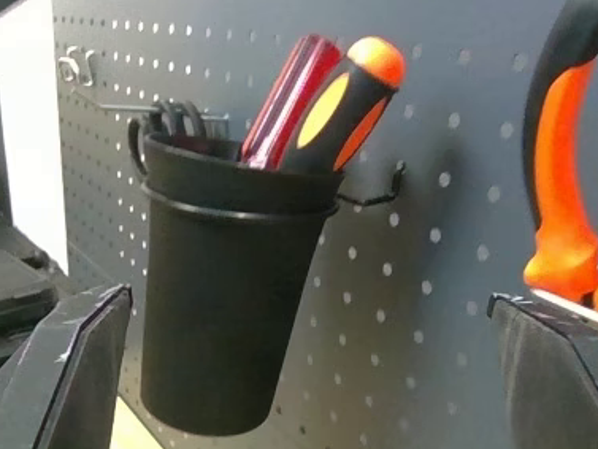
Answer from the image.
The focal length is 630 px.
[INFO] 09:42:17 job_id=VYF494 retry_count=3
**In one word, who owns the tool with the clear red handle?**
Unknown

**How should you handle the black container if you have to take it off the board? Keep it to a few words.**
Keep it upright and lift gently.

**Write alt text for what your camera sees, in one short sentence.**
A black cup holding hand tools hangs on a grey pegboard, seen between two gripper fingers.

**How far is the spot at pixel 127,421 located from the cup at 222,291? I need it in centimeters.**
~40 cm

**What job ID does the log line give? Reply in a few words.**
The job ID is VYF494.

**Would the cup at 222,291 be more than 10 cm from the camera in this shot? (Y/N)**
Y

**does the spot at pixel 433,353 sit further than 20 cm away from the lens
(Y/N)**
Y

